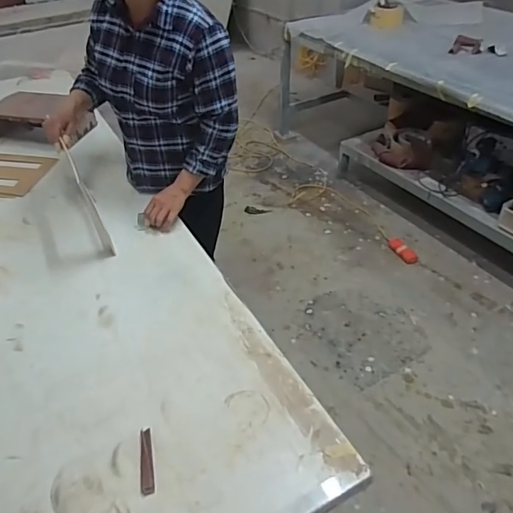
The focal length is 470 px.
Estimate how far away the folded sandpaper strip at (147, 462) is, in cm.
79.0
